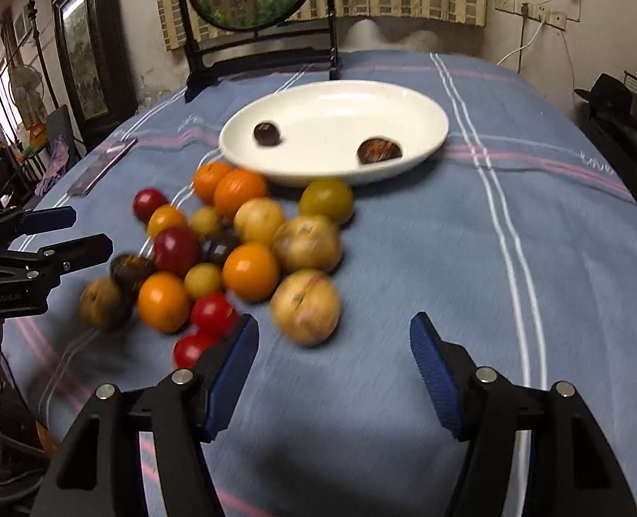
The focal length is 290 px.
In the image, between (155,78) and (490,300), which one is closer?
(490,300)

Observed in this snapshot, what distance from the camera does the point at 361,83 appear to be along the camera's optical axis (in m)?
0.360

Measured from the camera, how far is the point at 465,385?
69 millimetres

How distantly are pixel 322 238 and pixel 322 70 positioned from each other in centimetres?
54.7

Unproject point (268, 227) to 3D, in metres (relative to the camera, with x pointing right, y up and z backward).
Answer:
(-0.034, 0.021, -0.198)

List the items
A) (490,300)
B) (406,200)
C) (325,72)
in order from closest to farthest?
(490,300)
(406,200)
(325,72)

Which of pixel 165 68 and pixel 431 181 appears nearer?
pixel 431 181

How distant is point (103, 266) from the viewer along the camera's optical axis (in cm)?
22.9

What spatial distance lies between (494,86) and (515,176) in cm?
30.3

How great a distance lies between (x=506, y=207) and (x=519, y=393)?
0.635 ft

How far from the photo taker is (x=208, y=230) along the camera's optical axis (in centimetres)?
22.2

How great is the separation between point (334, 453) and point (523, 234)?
203mm

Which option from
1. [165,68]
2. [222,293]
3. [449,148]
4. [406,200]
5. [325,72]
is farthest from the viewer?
[165,68]

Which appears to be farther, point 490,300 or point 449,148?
point 449,148

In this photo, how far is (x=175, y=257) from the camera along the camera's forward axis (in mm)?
183

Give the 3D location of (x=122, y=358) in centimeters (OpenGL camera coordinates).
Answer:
(-14.1, -7.3, -16.5)

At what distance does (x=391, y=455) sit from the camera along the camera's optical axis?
115 mm

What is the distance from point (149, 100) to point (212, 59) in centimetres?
46.5

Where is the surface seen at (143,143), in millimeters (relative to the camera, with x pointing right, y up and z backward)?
(-307, 193, -408)

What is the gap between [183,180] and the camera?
0.304 metres

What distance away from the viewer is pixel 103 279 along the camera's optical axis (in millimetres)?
180

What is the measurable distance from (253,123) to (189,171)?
10.3cm

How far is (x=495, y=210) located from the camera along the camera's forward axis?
20.7 centimetres
